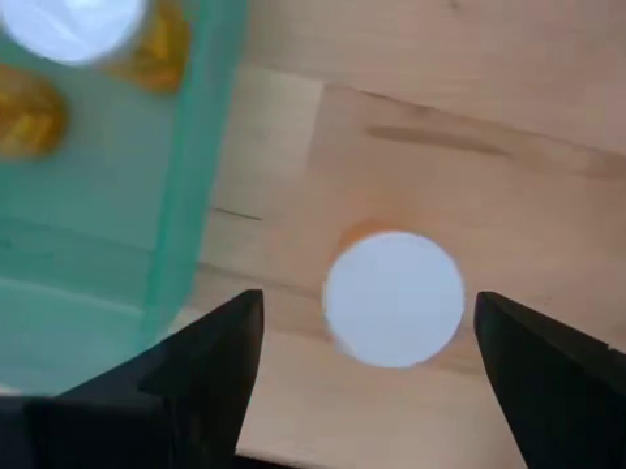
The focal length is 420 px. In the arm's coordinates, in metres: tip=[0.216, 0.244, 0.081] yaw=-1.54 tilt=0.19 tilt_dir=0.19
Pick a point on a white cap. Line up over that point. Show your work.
White cap: at (394, 288)
Where the gripper would land: (369, 276)
Error right in the picture ≈ 0.008 m
Error up in the picture ≈ -0.003 m
Picture right, in the arm's axes = (cos(yaw), sin(yaw)) = (cos(-1.54), sin(-1.54)) = (0.031, -1.000)
Picture up, in the arm's axes = (-sin(yaw), cos(yaw)) = (1.000, 0.031)
Move = error right × picture right + error up × picture up = 0.008 × (0.031, -1.000) + (-0.003) × (1.000, 0.031) = (-0.003, -0.008) m
Goal = tip + move = (0.216, 0.244) + (-0.003, -0.008) = (0.213, 0.236) m
Distance to move = √((-0.003)² + (-0.008)²) = 0.009 m
Lined up before moving (within 0.02 m)? 0.009 < 0.02, so yes
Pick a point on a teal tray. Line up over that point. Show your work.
Teal tray: at (55, 291)
Where the gripper would land: (369, 276)
Error right in the picture ≈ -0.149 m
Error up in the picture ≈ -0.026 m
Picture right, in the arm's axes = (cos(yaw), sin(yaw)) = (cos(-1.54), sin(-1.54)) = (0.031, -1.000)
Picture up, in the arm's axes = (-sin(yaw), cos(yaw)) = (1.000, 0.031)
Move = error right × picture right + error up × picture up = -0.149 × (0.031, -1.000) + (-0.026) × (1.000, 0.031) = (-0.031, 0.148) m
Goal = tip + move = (0.216, 0.244) + (-0.031, 0.148) = (0.185, 0.392) m
Distance to move = √((-0.031)² + 0.148²) = 0.151 m
Lined up before moving (within 0.02 m)? 0.151 ≥ 0.02, so no
